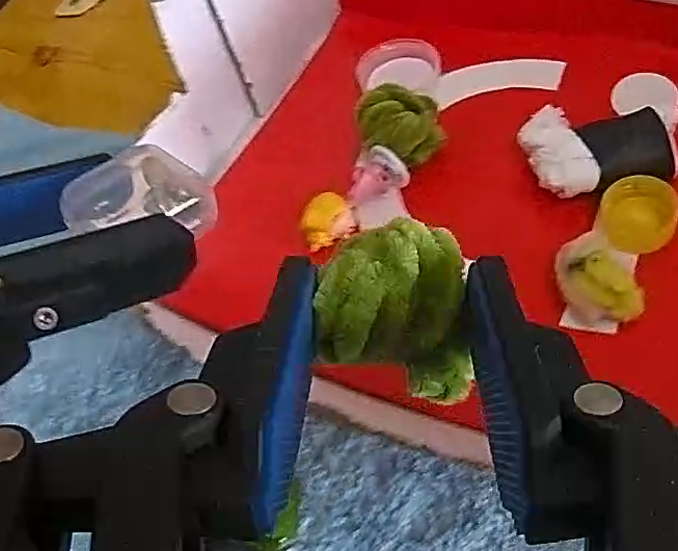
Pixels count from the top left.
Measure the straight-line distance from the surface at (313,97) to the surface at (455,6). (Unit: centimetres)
Close to 8.8 centimetres.
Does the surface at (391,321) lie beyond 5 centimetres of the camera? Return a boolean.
True
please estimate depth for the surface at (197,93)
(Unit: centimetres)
28.8 centimetres, roughly.
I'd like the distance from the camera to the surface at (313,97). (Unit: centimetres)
The surface at (313,97) sits about 32.0 centimetres away.
